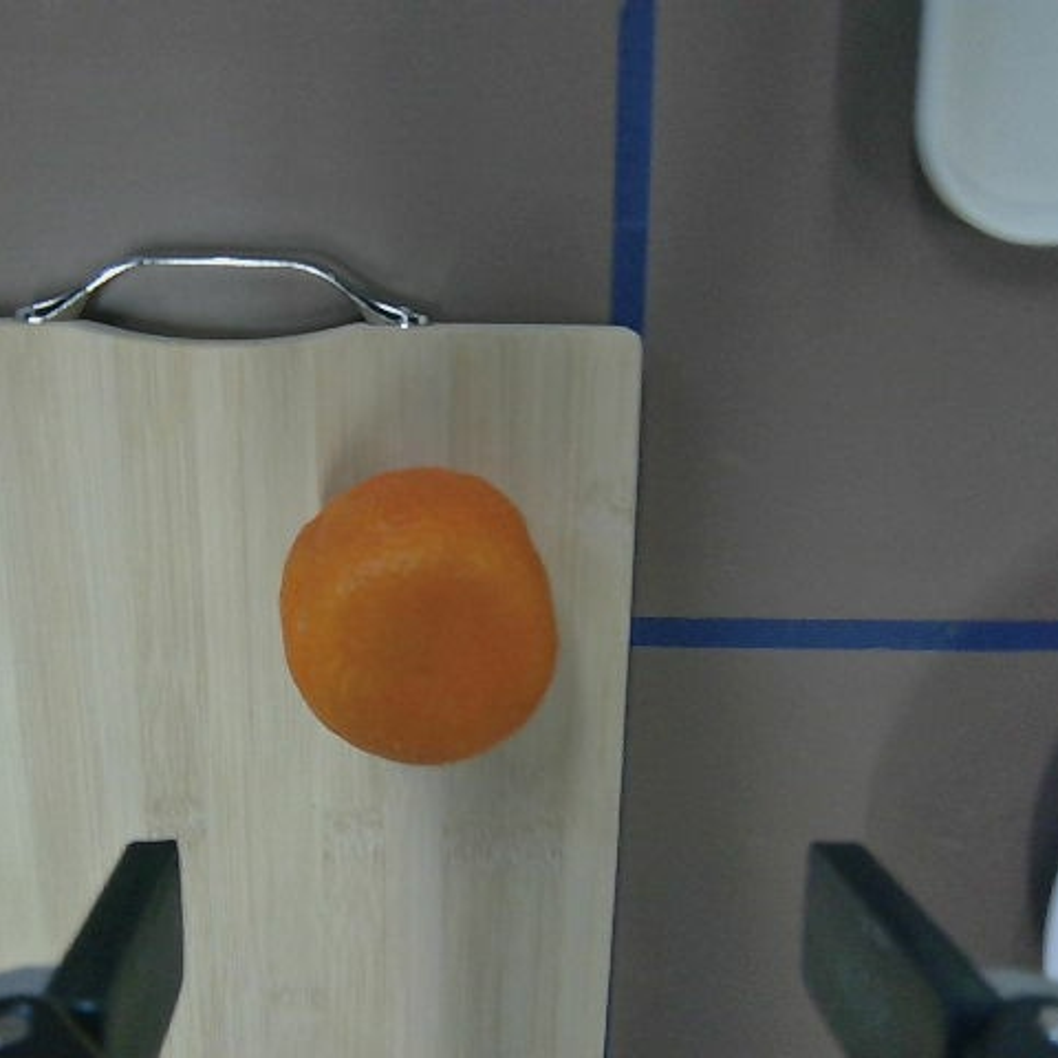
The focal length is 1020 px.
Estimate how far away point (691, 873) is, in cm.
33.9
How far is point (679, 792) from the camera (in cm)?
33.1
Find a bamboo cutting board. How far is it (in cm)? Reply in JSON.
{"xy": [69, 505], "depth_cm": 30.5}
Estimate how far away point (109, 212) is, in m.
0.292
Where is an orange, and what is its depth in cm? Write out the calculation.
Location: (417, 596)
Opposite edges: (393, 471), (441, 760)
Span in the image = √((441 - 393)² + (760 - 471)²) = 293 px
Real span ≈ 7.3 cm
Distance = focal length × real span / span in the image = 1020 × 7.3 / 293 = 25.4 cm
